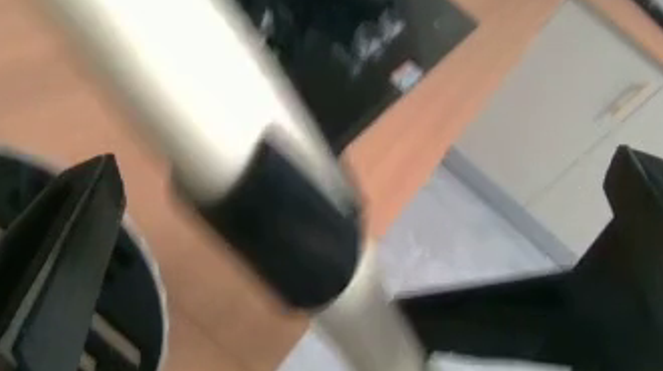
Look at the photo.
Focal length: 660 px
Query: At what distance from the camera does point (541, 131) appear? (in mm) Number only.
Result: 2098
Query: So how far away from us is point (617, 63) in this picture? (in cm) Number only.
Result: 192.3
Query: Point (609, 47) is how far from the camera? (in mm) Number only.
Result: 1918
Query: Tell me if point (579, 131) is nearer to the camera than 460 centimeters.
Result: Yes.
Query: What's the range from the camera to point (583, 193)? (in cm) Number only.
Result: 211.7
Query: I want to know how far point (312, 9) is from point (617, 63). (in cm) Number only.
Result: 135.7
